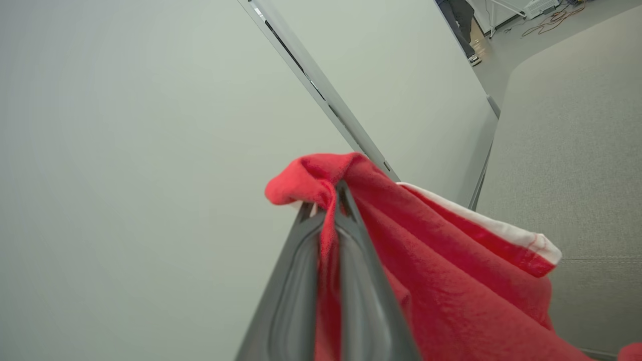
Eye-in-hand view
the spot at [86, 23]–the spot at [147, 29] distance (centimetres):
9.1
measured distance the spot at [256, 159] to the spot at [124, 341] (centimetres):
35.4
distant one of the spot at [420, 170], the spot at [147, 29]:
spot at [420, 170]
